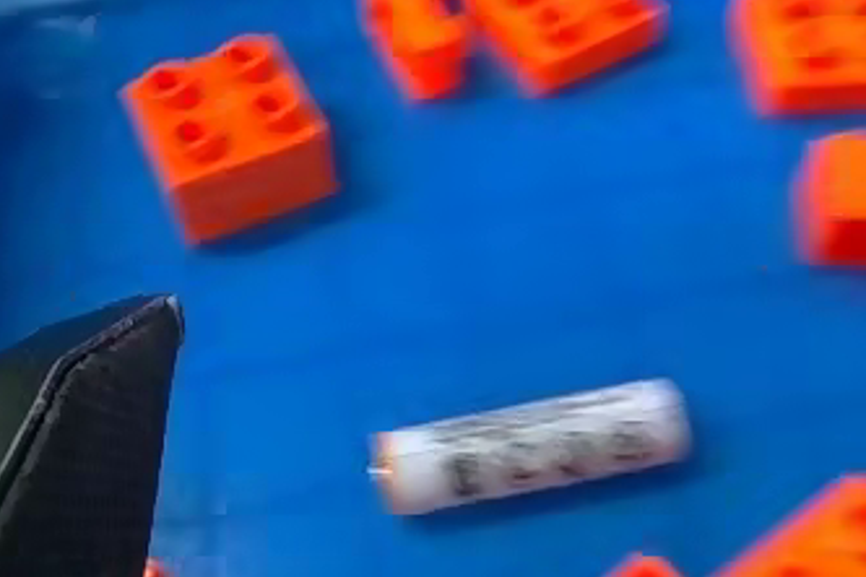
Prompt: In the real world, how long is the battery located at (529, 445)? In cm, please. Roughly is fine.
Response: 5 cm

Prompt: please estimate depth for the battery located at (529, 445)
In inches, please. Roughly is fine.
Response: 6 in

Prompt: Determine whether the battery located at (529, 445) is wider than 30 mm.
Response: No

